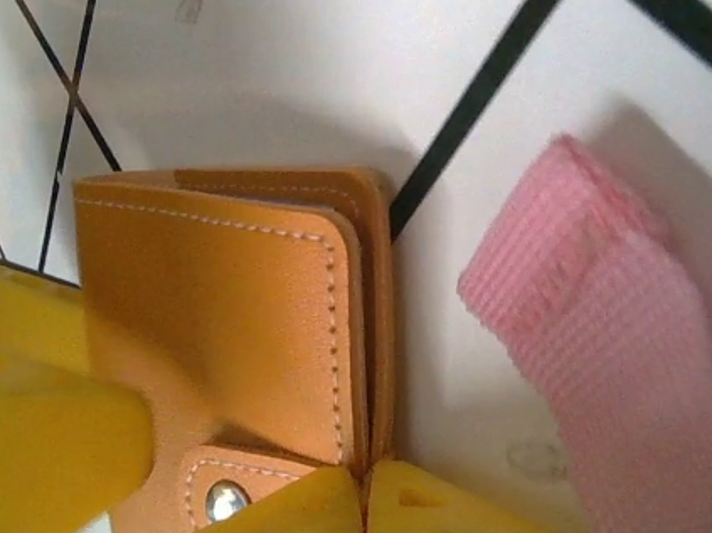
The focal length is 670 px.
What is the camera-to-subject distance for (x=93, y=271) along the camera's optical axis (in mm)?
127

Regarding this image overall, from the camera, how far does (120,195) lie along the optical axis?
0.116 m

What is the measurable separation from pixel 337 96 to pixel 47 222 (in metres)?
0.140

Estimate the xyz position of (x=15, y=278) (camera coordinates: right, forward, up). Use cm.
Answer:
(-7.8, 15.2, -0.3)

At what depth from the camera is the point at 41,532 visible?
0.301ft

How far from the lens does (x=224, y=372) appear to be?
0.108 meters

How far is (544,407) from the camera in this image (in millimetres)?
83

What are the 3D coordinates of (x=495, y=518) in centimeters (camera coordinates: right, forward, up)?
(1.6, 7.4, -2.8)

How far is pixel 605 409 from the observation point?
7.5 centimetres

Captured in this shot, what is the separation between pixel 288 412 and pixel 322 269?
2.4 centimetres

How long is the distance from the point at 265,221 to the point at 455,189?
2.7 centimetres

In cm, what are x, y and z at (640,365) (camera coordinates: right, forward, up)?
(3.0, 7.1, -1.1)

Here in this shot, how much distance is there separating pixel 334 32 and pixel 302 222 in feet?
0.097

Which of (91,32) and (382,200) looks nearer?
(382,200)

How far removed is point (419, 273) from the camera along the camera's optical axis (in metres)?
0.094

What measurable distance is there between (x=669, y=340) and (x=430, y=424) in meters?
0.040

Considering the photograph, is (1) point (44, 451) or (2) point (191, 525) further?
(2) point (191, 525)

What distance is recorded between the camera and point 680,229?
0.067 meters

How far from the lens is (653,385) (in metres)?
0.070

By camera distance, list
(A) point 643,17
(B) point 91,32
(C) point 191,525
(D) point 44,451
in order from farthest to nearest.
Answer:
(B) point 91,32 → (C) point 191,525 → (D) point 44,451 → (A) point 643,17

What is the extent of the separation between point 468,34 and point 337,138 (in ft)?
0.091

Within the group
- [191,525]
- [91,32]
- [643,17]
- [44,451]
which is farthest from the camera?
[91,32]

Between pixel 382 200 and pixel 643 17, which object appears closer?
pixel 643 17
